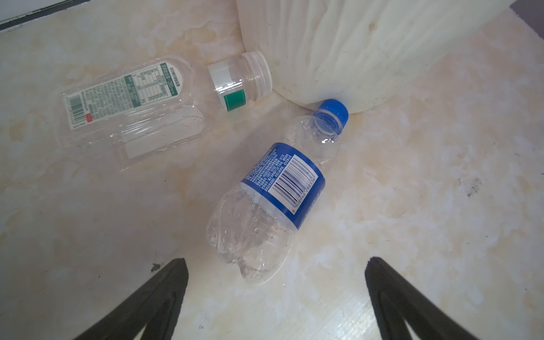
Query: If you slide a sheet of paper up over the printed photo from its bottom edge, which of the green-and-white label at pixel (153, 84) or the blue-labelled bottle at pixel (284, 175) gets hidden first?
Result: The blue-labelled bottle
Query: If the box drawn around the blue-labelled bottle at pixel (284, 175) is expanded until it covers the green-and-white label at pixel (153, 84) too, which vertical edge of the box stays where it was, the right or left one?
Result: Right
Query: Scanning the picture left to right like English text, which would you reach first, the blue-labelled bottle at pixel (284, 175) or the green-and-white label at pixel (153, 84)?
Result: The green-and-white label
